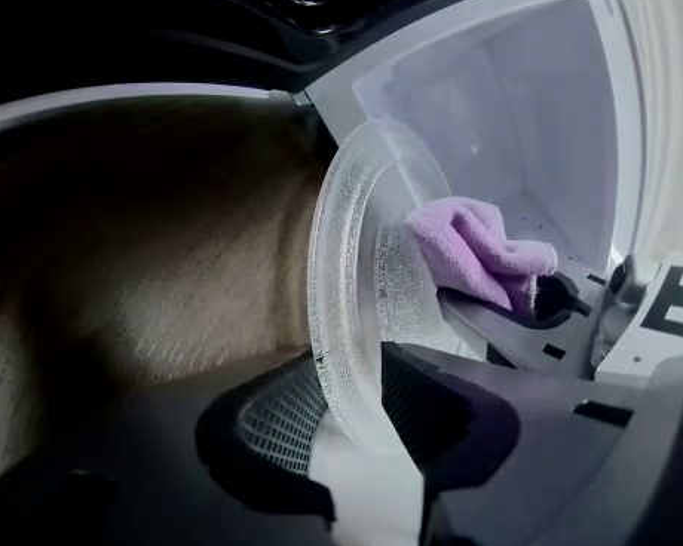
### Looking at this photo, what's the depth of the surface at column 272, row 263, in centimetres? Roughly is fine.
11 centimetres.

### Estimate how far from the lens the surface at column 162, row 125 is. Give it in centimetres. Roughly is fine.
6 centimetres.

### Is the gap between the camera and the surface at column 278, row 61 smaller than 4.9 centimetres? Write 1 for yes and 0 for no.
0

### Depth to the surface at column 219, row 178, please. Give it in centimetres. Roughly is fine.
9 centimetres.

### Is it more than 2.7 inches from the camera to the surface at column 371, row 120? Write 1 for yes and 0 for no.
1

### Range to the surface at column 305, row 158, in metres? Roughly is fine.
0.14 metres.

